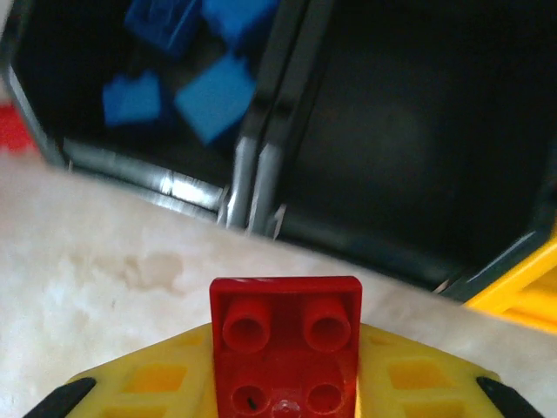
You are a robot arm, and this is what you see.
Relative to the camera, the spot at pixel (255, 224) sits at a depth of 0.175 metres.
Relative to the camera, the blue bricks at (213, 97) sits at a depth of 0.184 metres.
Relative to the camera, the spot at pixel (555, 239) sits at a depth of 0.132 metres.
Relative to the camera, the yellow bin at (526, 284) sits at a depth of 0.153 metres.
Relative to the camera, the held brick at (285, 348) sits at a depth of 0.074 metres.
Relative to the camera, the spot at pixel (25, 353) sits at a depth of 0.221 metres.
